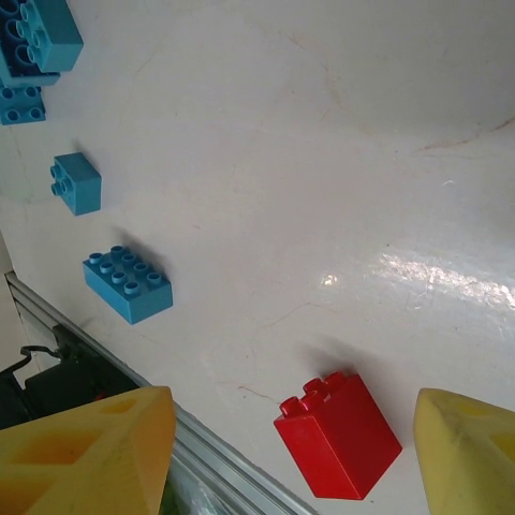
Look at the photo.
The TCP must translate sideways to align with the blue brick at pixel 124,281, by 11 centimeters left.
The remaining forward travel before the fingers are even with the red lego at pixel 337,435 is 5 centimeters.
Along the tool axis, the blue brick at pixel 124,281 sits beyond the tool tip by 17 centimeters.
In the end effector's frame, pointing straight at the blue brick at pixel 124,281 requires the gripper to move down.
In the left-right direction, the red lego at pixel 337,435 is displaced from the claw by 2 centimeters right.
